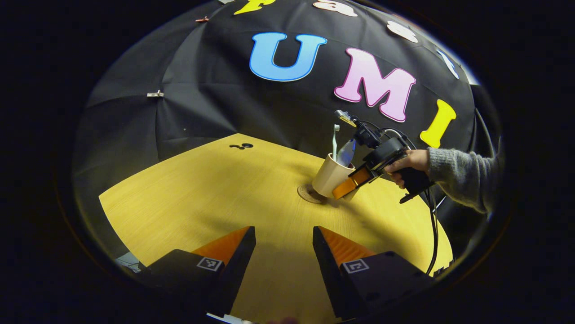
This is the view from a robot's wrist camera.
the yellow wooden tabletop near column 202, row 198 vs pixel column 296, row 212 farther ... Pixel column 296, row 212.
depth reading for pixel column 316, row 224 ... 28.9 cm.
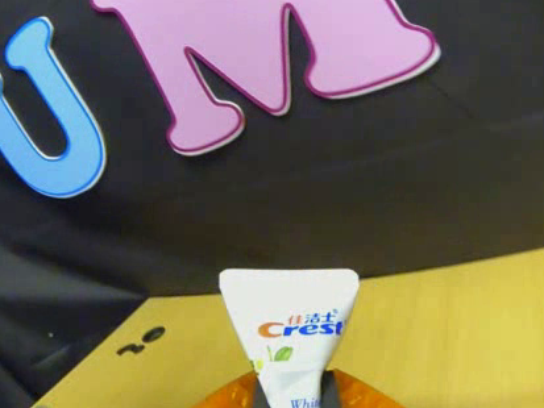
pixel column 69, row 320 vs the toothpaste near column 291, row 356 farther ... Pixel column 69, row 320.
depth reading for pixel column 307, row 79 ... 46.2 cm.
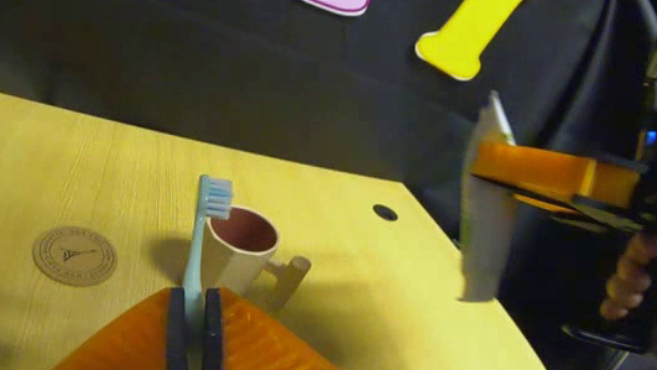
pixel column 55, row 10 vs the coaster near column 74, row 255 farther ... Pixel column 55, row 10.
depth reading for pixel column 113, row 43 ... 48.2 cm.
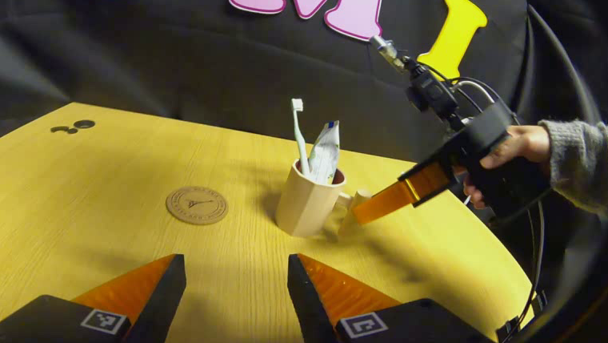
the round brown coaster near column 197, row 204 vs the yellow wooden desktop near column 50, row 227 farther ... The round brown coaster.
depth reading for pixel column 366, row 167 ... 66.7 cm.
